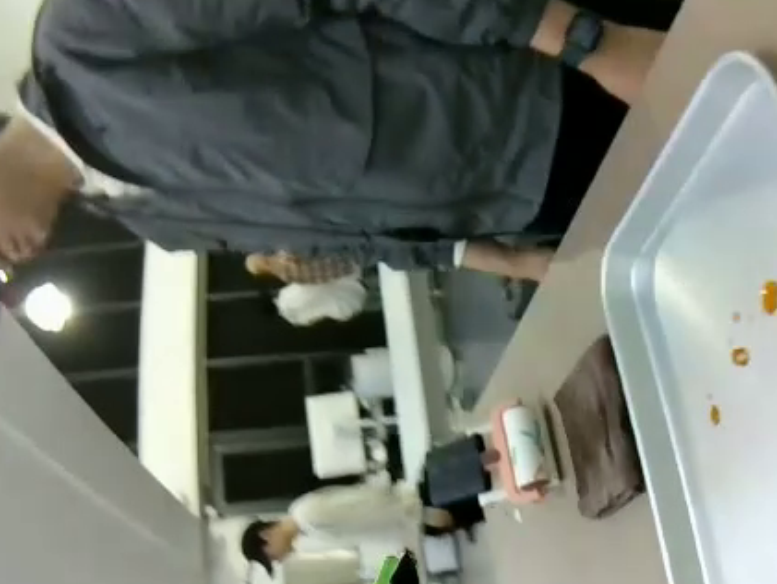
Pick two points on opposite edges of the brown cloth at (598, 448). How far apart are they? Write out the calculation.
Actual span ≈ 16.6 cm
Opposite edges: (577, 362), (614, 513)
Span in the image = sqrt((614 - 577)^2 + (513 - 362)^2) = 155 px
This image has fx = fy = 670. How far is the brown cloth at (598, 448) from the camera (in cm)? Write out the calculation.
Distance = focal length * actual span / span in the image = 670 * 16.6 / 155 = 71.8 cm
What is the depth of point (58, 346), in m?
5.570
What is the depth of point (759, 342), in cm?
42.8
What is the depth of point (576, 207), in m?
0.784
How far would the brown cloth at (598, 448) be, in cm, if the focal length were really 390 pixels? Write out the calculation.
Distance = focal length * actual span / span in the image = 390 * 16.6 / 155 = 41.8 cm
